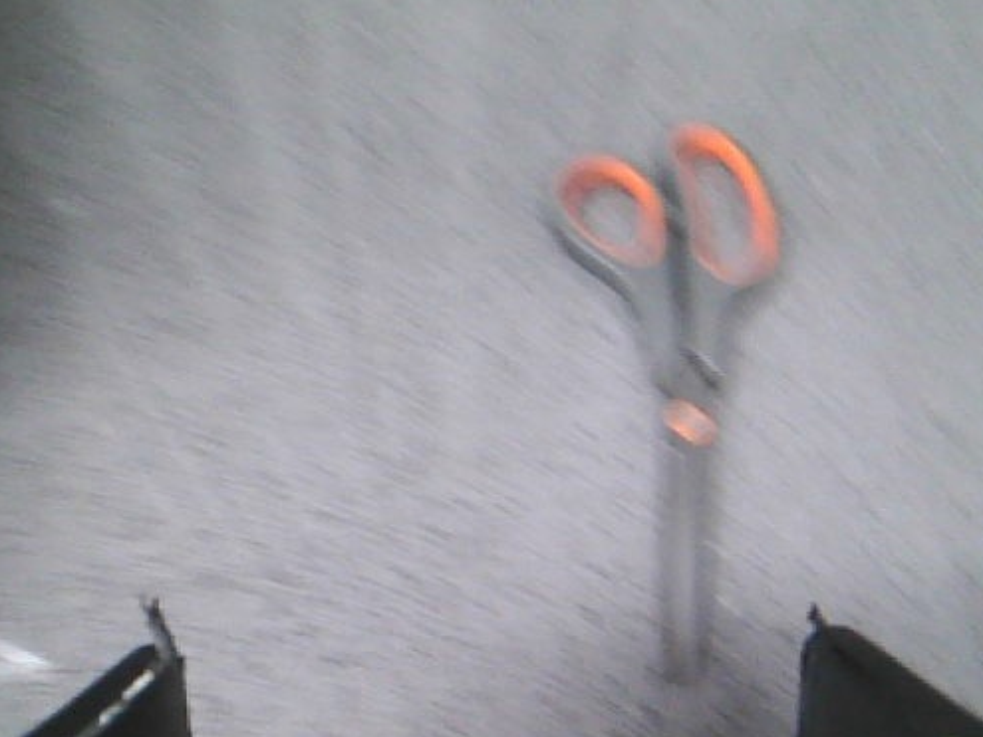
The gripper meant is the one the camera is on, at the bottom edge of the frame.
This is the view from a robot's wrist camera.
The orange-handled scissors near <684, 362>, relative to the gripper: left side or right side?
right
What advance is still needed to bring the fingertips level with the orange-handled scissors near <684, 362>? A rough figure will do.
about 0.19 m
